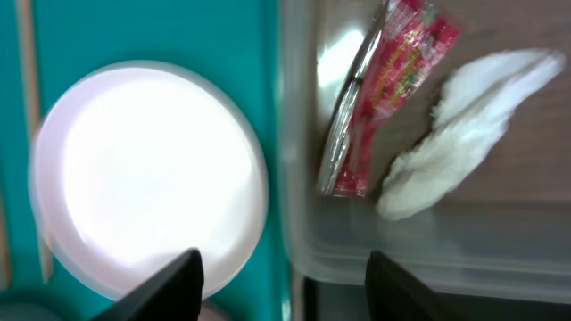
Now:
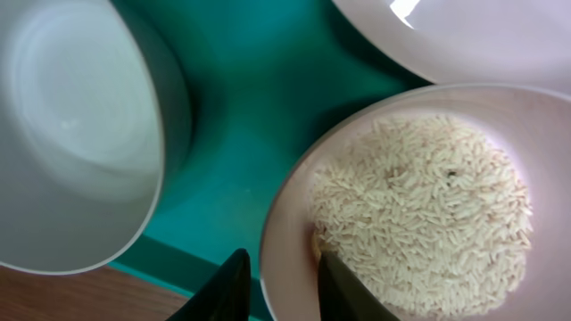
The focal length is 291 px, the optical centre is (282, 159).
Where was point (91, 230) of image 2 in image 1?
out of view
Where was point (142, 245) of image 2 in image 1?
out of view
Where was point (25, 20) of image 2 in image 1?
out of view
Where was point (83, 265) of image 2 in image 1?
out of view
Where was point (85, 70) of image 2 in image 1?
out of view
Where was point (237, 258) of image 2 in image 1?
on the gripper
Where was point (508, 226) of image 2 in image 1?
out of view
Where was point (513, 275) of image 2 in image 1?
out of view
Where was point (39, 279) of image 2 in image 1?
out of view
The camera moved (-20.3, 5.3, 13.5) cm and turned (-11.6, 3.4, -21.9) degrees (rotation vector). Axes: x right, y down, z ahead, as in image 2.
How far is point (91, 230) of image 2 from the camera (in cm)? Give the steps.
Same point in image 1: out of view, so can't triangulate
Estimated depth ≈ 12.7 cm
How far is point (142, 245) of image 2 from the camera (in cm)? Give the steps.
Same point in image 1: out of view, so can't triangulate
Estimated depth ≈ 15.7 cm
